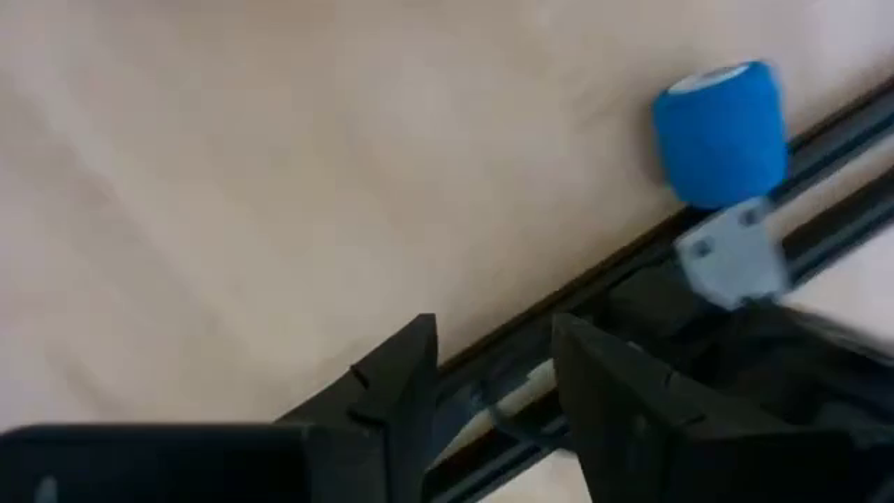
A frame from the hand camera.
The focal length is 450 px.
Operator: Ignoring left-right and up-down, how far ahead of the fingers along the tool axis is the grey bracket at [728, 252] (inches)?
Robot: 4.2
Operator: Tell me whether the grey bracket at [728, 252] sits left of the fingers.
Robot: no
